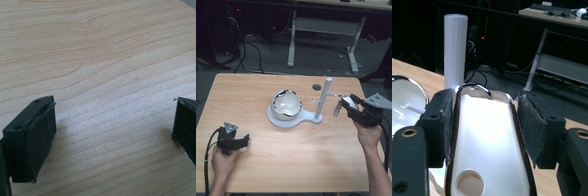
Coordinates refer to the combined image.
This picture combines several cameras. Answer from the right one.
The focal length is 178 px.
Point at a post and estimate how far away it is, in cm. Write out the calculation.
Position in the image: (455, 49)
Edges: (443, 52), (465, 52)
Span in pixels = 465 - 443 = 22 px
Real span: about 2.0 cm
Distance = focal length * real span / span in pixels = 178 * 2.0 / 22 = 16.2 cm
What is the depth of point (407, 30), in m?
1.44
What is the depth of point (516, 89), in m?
1.77
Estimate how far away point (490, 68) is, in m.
2.09
